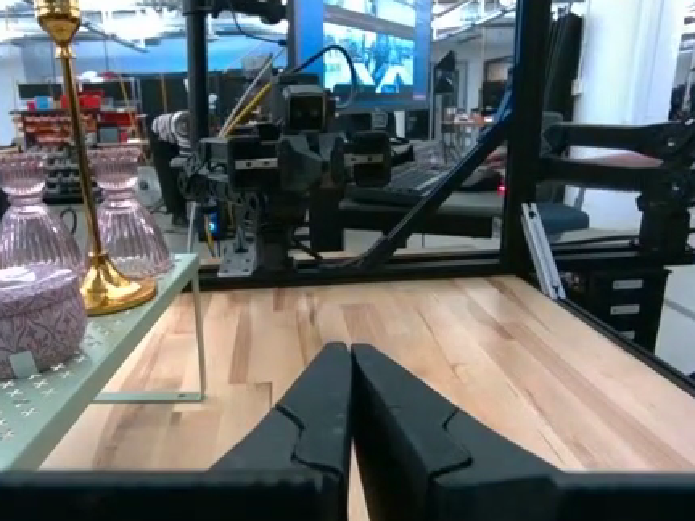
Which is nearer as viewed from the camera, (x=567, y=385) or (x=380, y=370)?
(x=380, y=370)

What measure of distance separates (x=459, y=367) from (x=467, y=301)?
14.9cm

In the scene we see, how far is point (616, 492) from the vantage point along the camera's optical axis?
0.037 meters

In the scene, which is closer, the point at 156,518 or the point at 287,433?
the point at 156,518

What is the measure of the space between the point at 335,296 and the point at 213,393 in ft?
0.747

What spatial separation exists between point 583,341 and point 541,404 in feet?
0.428

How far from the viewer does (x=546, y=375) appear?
488mm

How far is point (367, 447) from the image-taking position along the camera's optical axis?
86mm

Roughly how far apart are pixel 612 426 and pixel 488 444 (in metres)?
0.415

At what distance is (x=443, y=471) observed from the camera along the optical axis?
5.9cm

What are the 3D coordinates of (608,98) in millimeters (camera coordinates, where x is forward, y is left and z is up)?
(3439, -1633, 1016)

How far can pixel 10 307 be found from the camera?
0.226 m

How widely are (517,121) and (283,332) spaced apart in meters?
0.426

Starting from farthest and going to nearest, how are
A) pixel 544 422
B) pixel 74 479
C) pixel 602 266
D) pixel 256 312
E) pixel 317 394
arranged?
1. pixel 602 266
2. pixel 256 312
3. pixel 544 422
4. pixel 317 394
5. pixel 74 479

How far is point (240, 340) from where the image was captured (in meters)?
0.552

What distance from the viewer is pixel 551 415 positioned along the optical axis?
432mm

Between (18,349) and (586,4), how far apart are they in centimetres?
395.2

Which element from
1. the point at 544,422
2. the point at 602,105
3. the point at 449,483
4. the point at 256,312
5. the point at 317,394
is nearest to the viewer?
the point at 449,483

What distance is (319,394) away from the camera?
0.259ft

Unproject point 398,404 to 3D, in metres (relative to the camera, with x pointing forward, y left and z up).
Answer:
(0.077, -0.007, -0.021)

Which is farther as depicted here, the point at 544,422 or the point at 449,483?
the point at 544,422

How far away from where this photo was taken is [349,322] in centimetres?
58.8

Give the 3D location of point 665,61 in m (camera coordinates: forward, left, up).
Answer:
(3.238, -1.854, 1.166)
